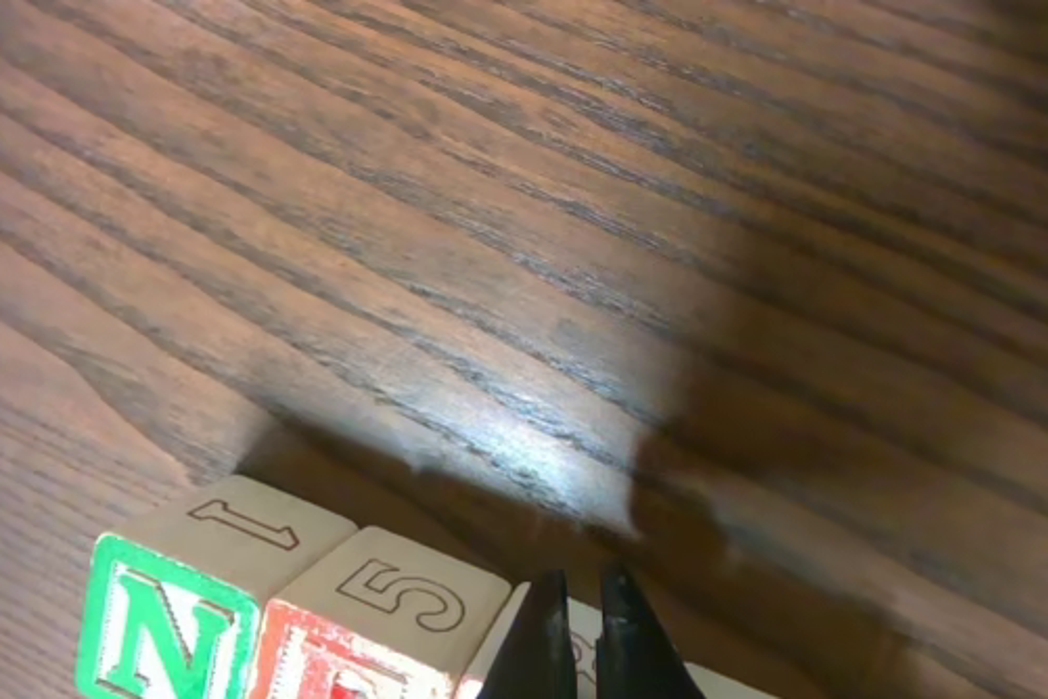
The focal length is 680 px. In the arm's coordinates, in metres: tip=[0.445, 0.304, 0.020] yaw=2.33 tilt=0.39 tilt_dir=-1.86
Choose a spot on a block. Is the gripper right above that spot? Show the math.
Block: pixel (197, 561)
Where the gripper would land: (592, 560)
Gap right in the picture ≈ -0.056 m
Gap up in the picture ≈ 0.006 m
Picture right, in the arm's axes = (cos(yaw), sin(yaw)) = (cos(2.33), sin(2.33)) = (-0.688, 0.725)
Picture up, in the arm's axes = (-sin(yaw), cos(yaw)) = (-0.725, -0.688)
Move = gap right × picture right + gap up × picture up = -0.056 × (-0.688, 0.725) + 0.006 × (-0.725, -0.688) = (0.034, -0.045) m
Target = tip + move = (0.445, 0.304) + (0.034, -0.045) = (0.479, 0.259) m
Distance to move = √(0.034² + (-0.045)²) = 0.056 m
Lined up (within 0.02 m)? 0.056 ≥ 0.02, so no
